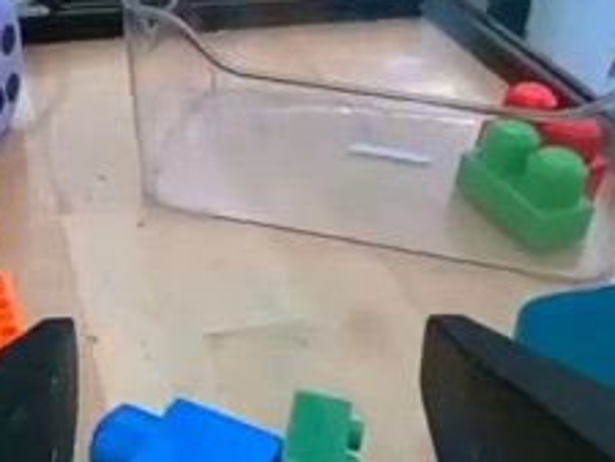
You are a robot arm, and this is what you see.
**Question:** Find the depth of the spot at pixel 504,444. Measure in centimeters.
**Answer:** 8.8 cm

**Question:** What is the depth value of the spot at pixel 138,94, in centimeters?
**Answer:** 40.6 cm

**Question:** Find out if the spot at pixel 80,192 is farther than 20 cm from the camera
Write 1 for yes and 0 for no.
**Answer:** 1

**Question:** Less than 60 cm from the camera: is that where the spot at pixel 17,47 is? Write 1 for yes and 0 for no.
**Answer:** 1

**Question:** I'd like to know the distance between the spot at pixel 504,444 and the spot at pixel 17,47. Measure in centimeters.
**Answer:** 43.7 cm

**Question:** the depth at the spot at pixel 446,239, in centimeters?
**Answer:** 41.9 cm

